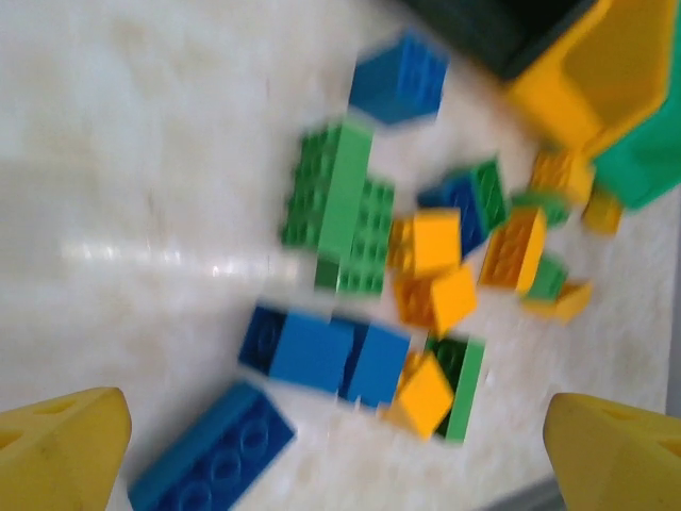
(1) Counting pixel rows from the top of the image, which of the yellow brick near (516, 244) or the blue brick near (379, 348) has the lower row index?
Solution: the yellow brick
(2) Numbering the items starting from the image's left edge, which gets number 1, the green brick near (330, 175) or the yellow brick near (516, 244)?
Solution: the green brick
(3) Suppose the green brick near (330, 175) is rotated so it points at the yellow brick near (516, 244). Does it then point right or left in the camera's view?
Solution: right
